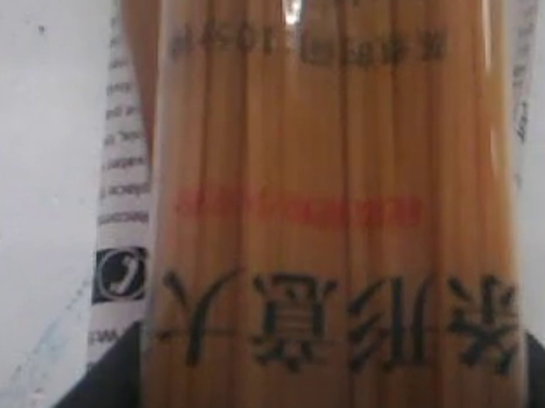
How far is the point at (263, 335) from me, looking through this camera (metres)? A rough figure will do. 0.08 metres
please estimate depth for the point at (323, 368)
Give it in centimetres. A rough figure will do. 8 centimetres
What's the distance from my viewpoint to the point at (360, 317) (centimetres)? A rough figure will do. 8 centimetres
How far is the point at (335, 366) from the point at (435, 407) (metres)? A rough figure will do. 0.01 metres
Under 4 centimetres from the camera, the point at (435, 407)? no
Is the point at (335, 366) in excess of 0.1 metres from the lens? no
